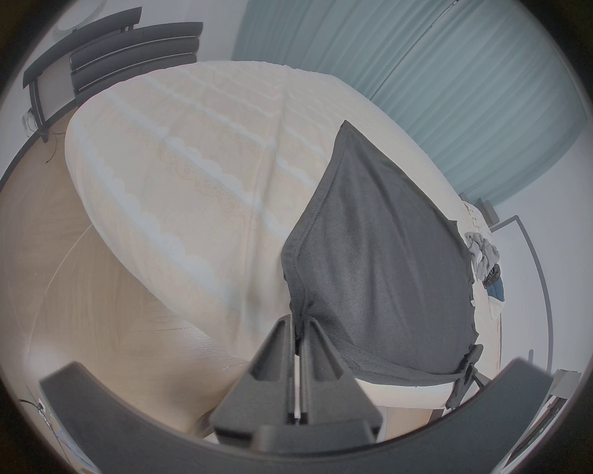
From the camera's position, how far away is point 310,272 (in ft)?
0.441

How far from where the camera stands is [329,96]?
433mm

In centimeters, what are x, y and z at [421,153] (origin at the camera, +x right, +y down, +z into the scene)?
(77.5, -51.5, 76.6)

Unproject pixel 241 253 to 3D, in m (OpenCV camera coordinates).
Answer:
(-0.043, 0.013, 0.122)

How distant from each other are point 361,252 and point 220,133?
21.4 centimetres

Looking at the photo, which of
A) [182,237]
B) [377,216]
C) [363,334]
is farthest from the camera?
[377,216]

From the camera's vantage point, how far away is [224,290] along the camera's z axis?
0.109m

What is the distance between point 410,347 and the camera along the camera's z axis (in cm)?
14.8

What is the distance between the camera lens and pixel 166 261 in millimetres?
101

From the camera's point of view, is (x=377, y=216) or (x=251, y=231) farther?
(x=377, y=216)

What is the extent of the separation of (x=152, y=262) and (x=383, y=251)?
239 mm

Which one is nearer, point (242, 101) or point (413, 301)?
point (413, 301)

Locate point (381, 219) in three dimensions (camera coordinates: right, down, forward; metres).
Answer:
(0.121, -0.025, 0.212)

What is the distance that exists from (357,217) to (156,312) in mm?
580

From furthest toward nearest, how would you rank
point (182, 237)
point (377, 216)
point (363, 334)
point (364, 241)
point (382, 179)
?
point (382, 179), point (377, 216), point (364, 241), point (363, 334), point (182, 237)

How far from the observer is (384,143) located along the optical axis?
42.1 centimetres

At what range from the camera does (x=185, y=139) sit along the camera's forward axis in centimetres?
13.8

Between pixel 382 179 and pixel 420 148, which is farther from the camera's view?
pixel 420 148

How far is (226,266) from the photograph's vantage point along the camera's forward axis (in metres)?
0.115

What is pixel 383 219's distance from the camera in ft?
0.702

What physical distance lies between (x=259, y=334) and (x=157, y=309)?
0.489 meters

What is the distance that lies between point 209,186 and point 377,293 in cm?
20.0

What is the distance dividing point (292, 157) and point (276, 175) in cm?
4.6
